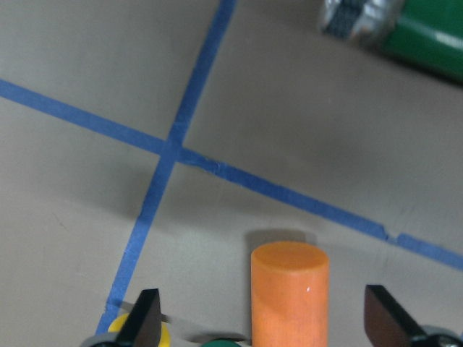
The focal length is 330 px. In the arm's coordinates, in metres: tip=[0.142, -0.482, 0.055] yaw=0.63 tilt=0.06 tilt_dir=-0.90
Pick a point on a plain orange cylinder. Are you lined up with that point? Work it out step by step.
Plain orange cylinder: pixel (289, 290)
Where the gripper would land: (253, 256)
Error right in the picture ≈ 0.020 m
Error up in the picture ≈ -0.016 m
Picture right, in the arm's axes = (cos(yaw), sin(yaw)) = (cos(0.63), sin(0.63)) = (0.808, 0.589)
Picture up, in the arm's axes = (-sin(yaw), cos(yaw)) = (-0.589, 0.808)
Move = error right × picture right + error up × picture up = 0.020 × (0.808, 0.589) + (-0.016) × (-0.589, 0.808) = (0.026, -0.001) m
Target = tip + move = (0.142, -0.482) + (0.026, -0.001) = (0.168, -0.483) m
Length of the move = √(0.026² + (-0.001)²) = 0.026 m
Lined up (within 0.02 m)? 0.026 ≥ 0.02, so no
